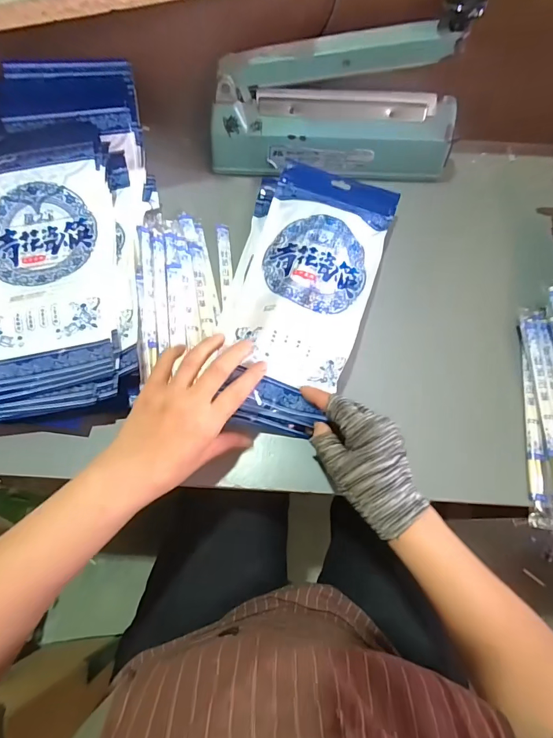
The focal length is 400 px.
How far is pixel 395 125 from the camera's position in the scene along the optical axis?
491 millimetres

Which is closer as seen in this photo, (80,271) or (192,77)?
(80,271)

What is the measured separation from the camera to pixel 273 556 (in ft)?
1.644

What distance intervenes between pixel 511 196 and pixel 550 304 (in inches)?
7.83

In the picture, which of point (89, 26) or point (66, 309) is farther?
point (89, 26)

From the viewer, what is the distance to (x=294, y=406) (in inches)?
15.82

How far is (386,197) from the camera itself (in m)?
0.500

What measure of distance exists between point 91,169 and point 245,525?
463mm

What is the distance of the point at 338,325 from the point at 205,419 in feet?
0.573

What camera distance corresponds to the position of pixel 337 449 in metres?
0.363

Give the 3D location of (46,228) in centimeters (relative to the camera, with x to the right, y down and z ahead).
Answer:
(-26.8, -16.4, 47.3)

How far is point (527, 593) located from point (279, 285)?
90.5cm

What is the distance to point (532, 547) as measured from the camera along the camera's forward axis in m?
0.905

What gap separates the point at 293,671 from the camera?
232 mm

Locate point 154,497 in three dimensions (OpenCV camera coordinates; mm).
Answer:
(-104, 110, 339)

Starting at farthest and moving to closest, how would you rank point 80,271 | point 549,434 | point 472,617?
point 80,271 > point 549,434 > point 472,617

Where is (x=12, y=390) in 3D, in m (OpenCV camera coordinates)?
(-0.267, 0.022, 0.406)

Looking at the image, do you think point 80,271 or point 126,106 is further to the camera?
point 126,106

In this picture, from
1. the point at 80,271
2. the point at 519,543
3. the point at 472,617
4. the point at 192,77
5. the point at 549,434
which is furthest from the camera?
the point at 519,543

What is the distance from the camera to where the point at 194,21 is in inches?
17.72

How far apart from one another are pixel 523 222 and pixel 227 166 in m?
0.407

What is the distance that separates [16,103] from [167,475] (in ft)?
1.756

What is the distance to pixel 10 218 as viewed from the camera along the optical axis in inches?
18.62
